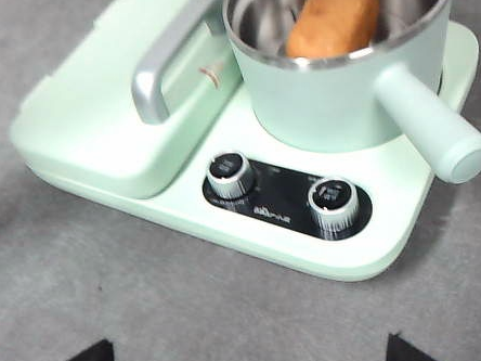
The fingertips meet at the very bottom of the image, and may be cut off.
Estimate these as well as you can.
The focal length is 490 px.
1. Distance and direction, both horizontal and vertical, from the gripper's aim to the potato at (333, 18)?
Right: 5.5 centimeters, up: 8.9 centimeters.
2. Distance and direction, both horizontal and vertical, from the gripper's aim to the steamer at (338, 81)?
Right: 5.6 centimeters, up: 5.2 centimeters.
3. How much more must the gripper move forward for its fingers to be level with the potato at (333, 18)?
25.2 centimeters.
